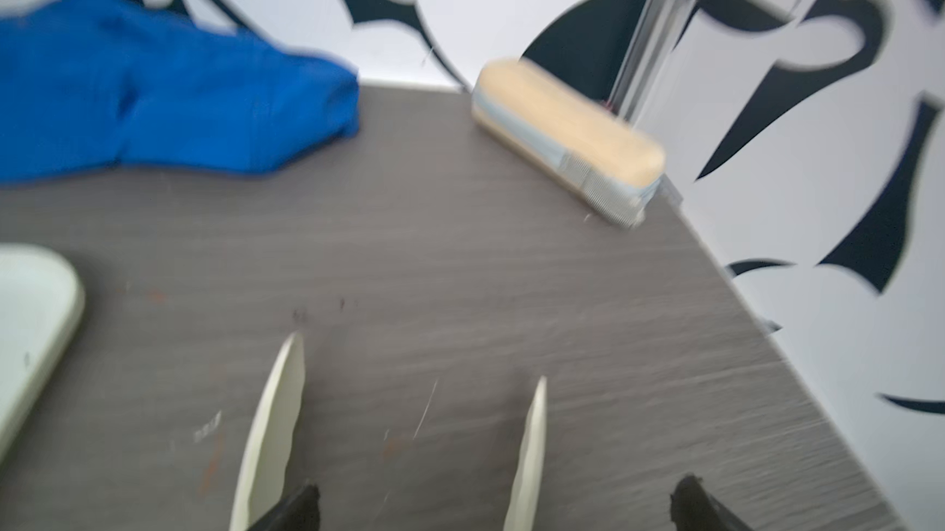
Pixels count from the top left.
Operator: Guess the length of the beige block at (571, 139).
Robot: Approximately 17.4cm
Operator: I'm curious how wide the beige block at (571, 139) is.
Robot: Approximately 7.0cm
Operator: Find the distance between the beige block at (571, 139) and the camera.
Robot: Approximately 28.8cm
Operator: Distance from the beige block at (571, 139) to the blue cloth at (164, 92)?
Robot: Approximately 26.5cm
